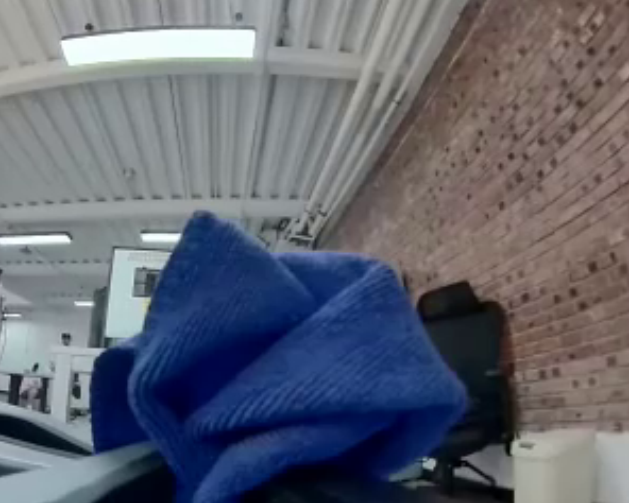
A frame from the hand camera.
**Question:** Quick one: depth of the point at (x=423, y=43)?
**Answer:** About 196.8 cm

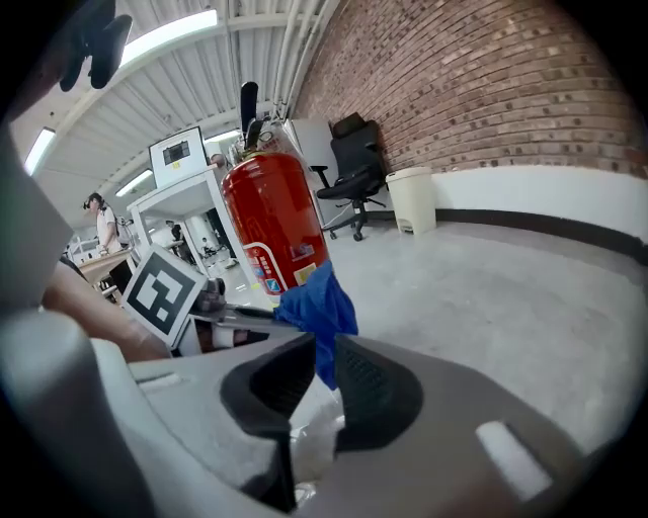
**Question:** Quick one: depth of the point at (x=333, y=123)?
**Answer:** About 162.8 cm

